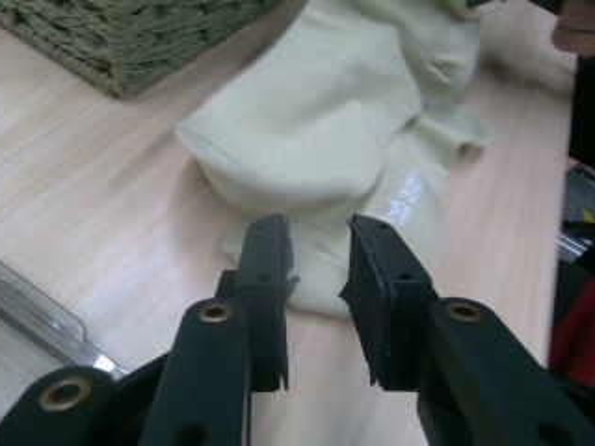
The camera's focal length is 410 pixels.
Prompt: I want to know how far point (84, 249) is from the camera. Roughly is fine.
Response: About 13 cm.

Prompt: camera to point (8, 389) distance pls
Roughly is fine.
Response: About 10 cm.

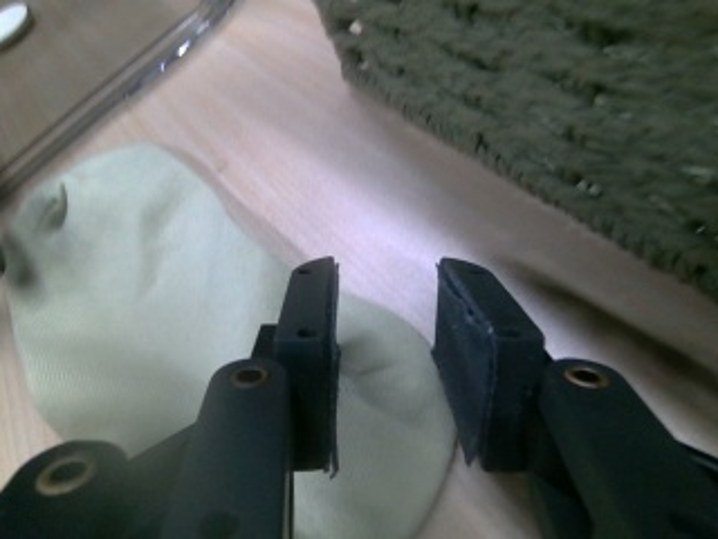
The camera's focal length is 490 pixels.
Prompt: I want to know how far point (319, 120) is from the camera. Roughly is fine.
Response: About 16 cm.

Prompt: camera to point (443, 171) distance pls
Roughly is fine.
Response: About 14 cm.

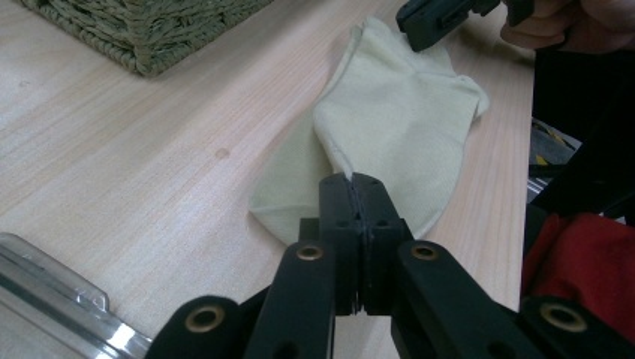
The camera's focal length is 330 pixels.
Prompt: I want to know how far point (252, 106) is from the camera. Roughly is fine.
Response: About 16 cm.

Prompt: camera to point (342, 89) distance pls
Roughly is fine.
Response: About 19 cm.

